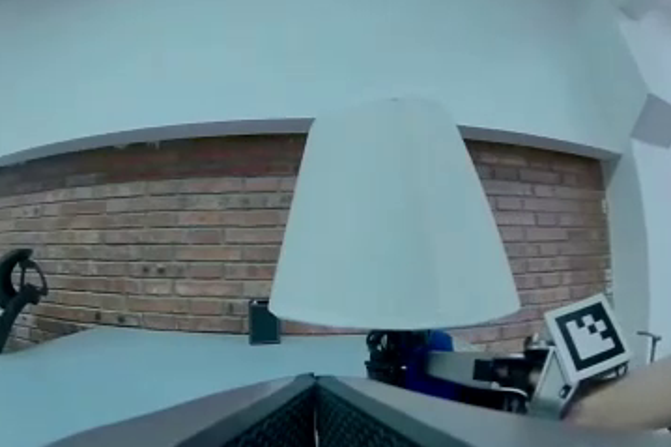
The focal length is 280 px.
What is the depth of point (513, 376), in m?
0.20
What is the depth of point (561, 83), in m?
0.89
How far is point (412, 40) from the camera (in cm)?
89.0
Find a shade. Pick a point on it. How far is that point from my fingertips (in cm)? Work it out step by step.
Where the fingertips would meet: pixel (335, 363), depth ≈ 11.0 cm
Shade: pixel (393, 240), depth ≈ 17.9 cm
Ahead = object depth - fingertip depth = 17.9 - 11.0 = 6.9 cm
Right of the fingertips ≈ 4.2 cm
Down from the fingertips ≈ -4.9 cm
Distance = √(ahead² + right² + down²) = √(6.9² + 4.2² + (-4.9)²) = 9.4 cm
